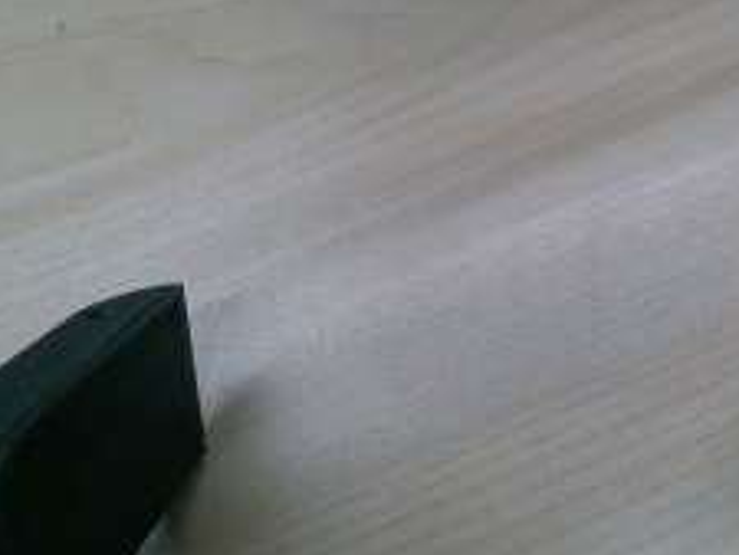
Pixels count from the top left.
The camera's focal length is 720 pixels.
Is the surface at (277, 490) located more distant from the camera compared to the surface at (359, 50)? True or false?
False
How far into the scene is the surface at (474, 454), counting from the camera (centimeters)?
Approximately 12.8 cm
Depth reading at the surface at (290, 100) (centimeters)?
Approximately 17.2 cm
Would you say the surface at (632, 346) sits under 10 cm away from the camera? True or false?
False
